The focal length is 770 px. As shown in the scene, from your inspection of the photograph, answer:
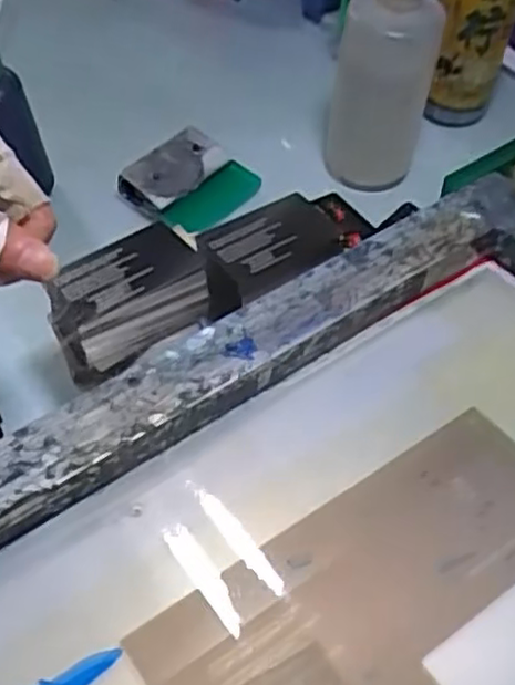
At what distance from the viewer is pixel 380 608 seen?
0.344 metres

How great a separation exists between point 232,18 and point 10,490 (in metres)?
0.672

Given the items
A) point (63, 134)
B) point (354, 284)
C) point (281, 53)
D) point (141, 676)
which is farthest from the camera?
point (63, 134)

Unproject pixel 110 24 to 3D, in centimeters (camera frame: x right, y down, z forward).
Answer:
(-16.2, -34.7, 88.6)

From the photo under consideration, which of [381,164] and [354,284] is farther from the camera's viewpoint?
[381,164]

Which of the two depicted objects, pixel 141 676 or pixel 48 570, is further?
pixel 48 570

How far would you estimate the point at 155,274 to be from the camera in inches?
19.54

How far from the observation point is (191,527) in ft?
1.221

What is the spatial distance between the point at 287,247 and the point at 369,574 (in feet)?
0.828

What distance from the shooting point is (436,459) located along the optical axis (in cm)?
39.5

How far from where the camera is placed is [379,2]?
598 mm

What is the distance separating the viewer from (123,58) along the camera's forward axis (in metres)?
0.879

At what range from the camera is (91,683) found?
31.8 centimetres

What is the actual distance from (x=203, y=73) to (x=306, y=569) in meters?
0.663

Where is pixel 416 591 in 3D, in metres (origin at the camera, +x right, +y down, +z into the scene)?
(0.074, 0.116, 0.351)

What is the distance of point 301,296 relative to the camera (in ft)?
1.445

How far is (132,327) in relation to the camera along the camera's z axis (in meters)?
0.485

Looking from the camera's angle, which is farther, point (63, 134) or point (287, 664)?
point (63, 134)

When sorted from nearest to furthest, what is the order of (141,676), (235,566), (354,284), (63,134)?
(141,676)
(235,566)
(354,284)
(63,134)

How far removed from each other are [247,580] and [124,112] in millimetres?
690

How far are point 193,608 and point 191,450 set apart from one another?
0.084 meters

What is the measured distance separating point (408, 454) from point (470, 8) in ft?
1.446

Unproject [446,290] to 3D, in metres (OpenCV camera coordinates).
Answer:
(0.116, -0.031, 0.479)
